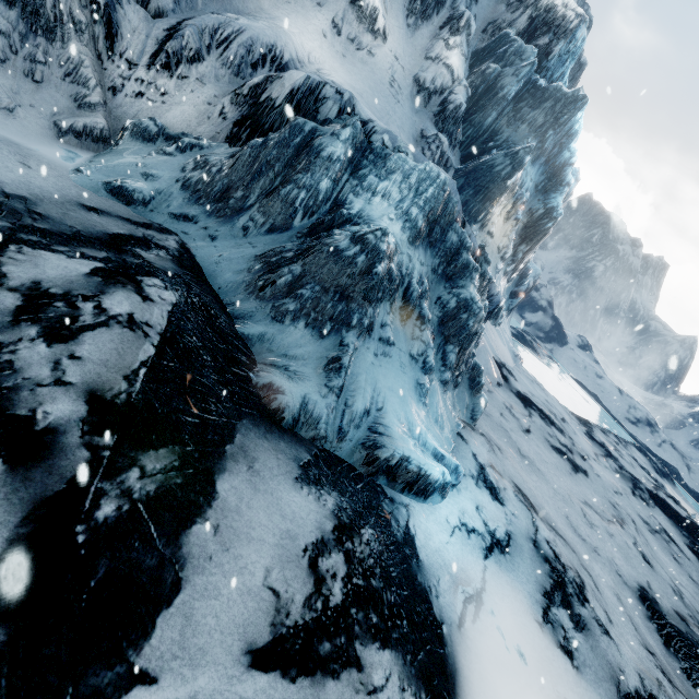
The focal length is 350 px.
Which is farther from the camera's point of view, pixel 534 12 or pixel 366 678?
pixel 534 12

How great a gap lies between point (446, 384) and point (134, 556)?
8829 millimetres

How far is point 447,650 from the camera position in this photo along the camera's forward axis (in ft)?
17.6

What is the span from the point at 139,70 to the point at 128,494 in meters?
11.6

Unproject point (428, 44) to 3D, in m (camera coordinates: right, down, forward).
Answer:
(4.57, -17.61, 20.16)

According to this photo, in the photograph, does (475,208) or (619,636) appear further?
(475,208)

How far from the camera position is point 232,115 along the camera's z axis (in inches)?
404

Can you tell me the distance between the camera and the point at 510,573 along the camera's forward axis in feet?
25.5

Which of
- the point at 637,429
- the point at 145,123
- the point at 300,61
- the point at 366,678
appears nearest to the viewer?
the point at 366,678

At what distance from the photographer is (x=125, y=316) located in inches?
183

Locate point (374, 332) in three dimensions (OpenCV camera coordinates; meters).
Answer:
(0.61, -0.42, 8.62)

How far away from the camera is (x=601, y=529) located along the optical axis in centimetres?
1247

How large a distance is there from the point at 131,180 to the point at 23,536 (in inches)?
323

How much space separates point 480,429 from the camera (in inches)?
476

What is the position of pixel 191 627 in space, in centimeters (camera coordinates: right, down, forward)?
(-154, 272, 342)

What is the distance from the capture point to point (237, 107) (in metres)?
10.2

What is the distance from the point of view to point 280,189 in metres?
8.95

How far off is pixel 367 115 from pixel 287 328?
7169 mm

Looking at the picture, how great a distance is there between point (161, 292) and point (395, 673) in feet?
19.5

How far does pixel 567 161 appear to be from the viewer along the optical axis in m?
24.0

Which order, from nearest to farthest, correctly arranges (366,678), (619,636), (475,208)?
(366,678) < (619,636) < (475,208)

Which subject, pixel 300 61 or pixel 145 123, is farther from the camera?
pixel 300 61

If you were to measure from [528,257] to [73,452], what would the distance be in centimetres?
2916
